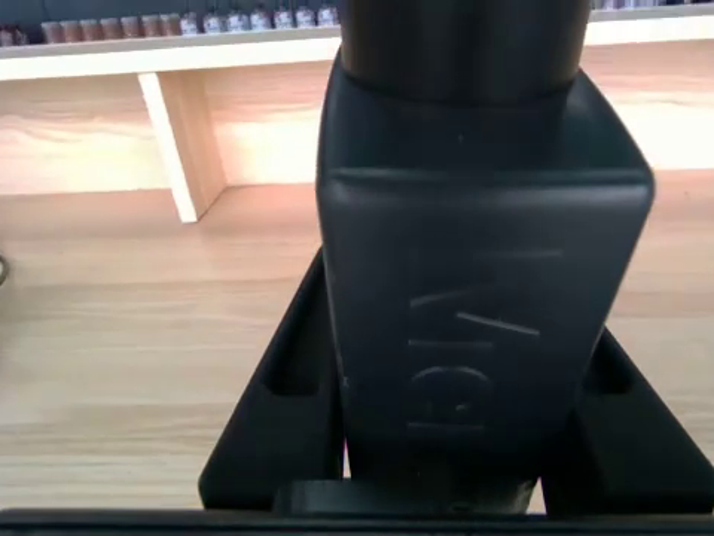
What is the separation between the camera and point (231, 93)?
55.2 cm

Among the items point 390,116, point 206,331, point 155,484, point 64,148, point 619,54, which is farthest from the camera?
point 64,148

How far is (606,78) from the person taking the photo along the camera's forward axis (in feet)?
1.59

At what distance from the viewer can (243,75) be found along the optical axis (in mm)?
537

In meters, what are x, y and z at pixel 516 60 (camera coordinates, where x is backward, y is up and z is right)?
(-0.051, 0.022, 0.017)

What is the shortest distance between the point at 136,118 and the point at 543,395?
0.62m

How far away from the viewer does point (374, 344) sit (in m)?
0.06

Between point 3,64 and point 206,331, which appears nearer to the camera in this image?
point 206,331

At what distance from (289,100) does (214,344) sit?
0.31 meters

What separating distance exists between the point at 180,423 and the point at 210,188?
1.130ft

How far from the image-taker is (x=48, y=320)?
0.41 metres

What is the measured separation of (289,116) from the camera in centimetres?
55.9

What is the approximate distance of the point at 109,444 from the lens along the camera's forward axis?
0.29 meters

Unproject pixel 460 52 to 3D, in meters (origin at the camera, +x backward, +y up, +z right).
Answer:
(-0.051, 0.023, 0.011)

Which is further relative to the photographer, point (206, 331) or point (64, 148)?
point (64, 148)

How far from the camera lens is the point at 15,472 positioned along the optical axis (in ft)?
0.92

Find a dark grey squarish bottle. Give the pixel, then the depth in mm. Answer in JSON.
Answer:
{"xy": [481, 237], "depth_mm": 51}

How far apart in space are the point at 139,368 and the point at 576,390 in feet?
1.09
